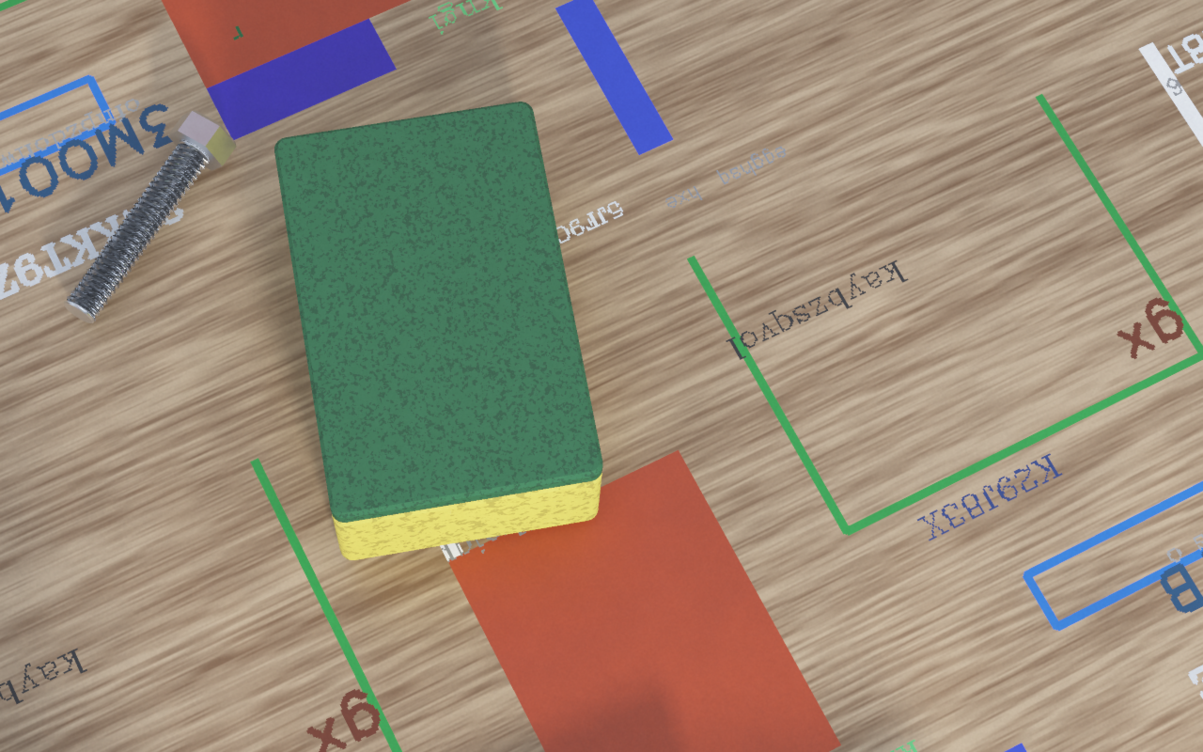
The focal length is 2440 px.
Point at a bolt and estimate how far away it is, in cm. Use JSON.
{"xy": [151, 211], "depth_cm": 66.3}
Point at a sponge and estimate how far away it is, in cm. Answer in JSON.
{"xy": [438, 331], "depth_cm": 62.2}
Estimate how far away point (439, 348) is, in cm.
62.0
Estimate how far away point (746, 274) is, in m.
0.67
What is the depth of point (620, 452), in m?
0.66
